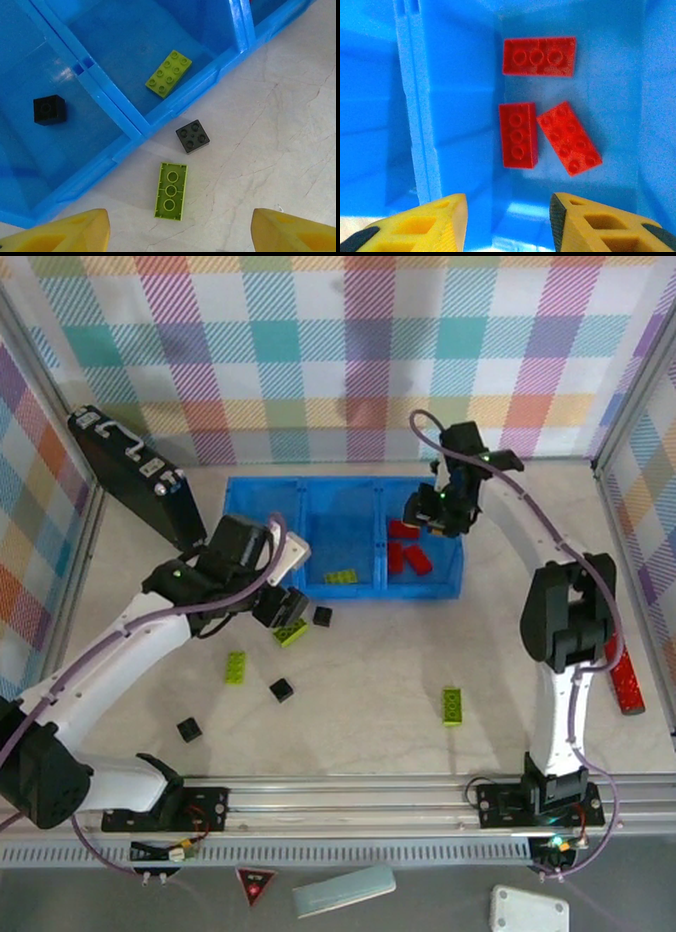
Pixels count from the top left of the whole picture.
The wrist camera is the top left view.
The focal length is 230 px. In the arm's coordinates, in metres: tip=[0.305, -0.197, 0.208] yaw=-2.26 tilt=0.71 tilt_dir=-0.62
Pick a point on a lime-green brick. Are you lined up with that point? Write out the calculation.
Lime-green brick: pixel (171, 191)
Spot straight below the gripper: (188, 203)
Error right in the picture ≈ -0.019 m
Error up in the picture ≈ 0.015 m
Picture right, in the arm's axes = (cos(yaw), sin(yaw)) = (cos(-2.26), sin(-2.26)) = (-0.636, -0.772)
Picture up, in the arm's axes = (-sin(yaw), cos(yaw)) = (0.772, -0.636)
Move = error right × picture right + error up × picture up = -0.019 × (-0.636, -0.772) + 0.015 × (0.772, -0.636) = (0.024, 0.005) m
Goal = tip + move = (0.305, -0.197) + (0.024, 0.005) = (0.329, -0.192) m
Length of the move = √(0.024² + 0.005²) = 0.025 m
Lined up (within 0.02 m)? 0.025 ≥ 0.02, so no
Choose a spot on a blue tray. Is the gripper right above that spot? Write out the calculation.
Blue tray: pixel (142, 127)
Spot straight below the gripper: (188, 203)
Error right in the picture ≈ -0.044 m
Error up in the picture ≈ 0.079 m
Picture right, in the arm's axes = (cos(yaw), sin(yaw)) = (cos(-2.26), sin(-2.26)) = (-0.636, -0.772)
Picture up, in the arm's axes = (-sin(yaw), cos(yaw)) = (0.772, -0.636)
Move = error right × picture right + error up × picture up = -0.044 × (-0.636, -0.772) + 0.079 × (0.772, -0.636) = (0.089, -0.016) m
Goal = tip + move = (0.305, -0.197) + (0.089, -0.016) = (0.394, -0.213) m
Length of the move = √(0.089² + (-0.016)²) = 0.090 m
Lined up (within 0.02 m)? 0.090 ≥ 0.02, so no
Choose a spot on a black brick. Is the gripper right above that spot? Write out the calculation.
Black brick: pixel (192, 136)
Spot straight below the gripper: (188, 203)
Error right in the picture ≈ 0.008 m
Error up in the picture ≈ 0.079 m
Picture right, in the arm's axes = (cos(yaw), sin(yaw)) = (cos(-2.26), sin(-2.26)) = (-0.636, -0.772)
Picture up, in the arm's axes = (-sin(yaw), cos(yaw)) = (0.772, -0.636)
Move = error right × picture right + error up × picture up = 0.008 × (-0.636, -0.772) + 0.079 × (0.772, -0.636) = (0.056, -0.056) m
Goal = tip + move = (0.305, -0.197) + (0.056, -0.056) = (0.361, -0.253) m
Length of the move = √(0.056² + (-0.056)²) = 0.079 m
Lined up (within 0.02 m)? 0.079 ≥ 0.02, so no
